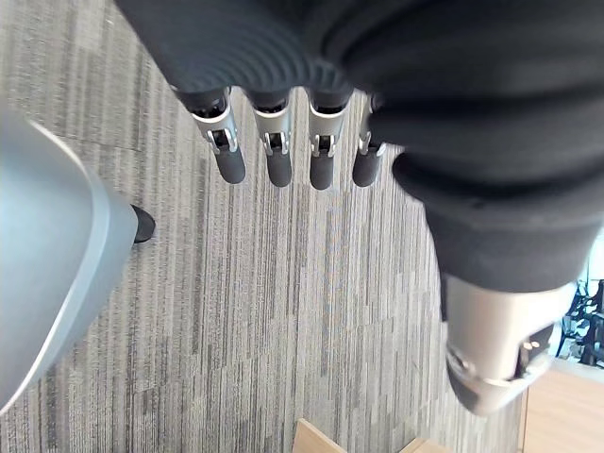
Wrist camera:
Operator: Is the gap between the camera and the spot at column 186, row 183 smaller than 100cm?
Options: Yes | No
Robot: Yes
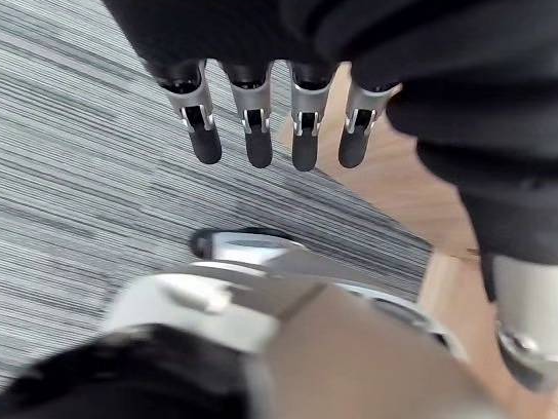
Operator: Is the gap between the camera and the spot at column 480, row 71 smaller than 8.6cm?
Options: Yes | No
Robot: Yes
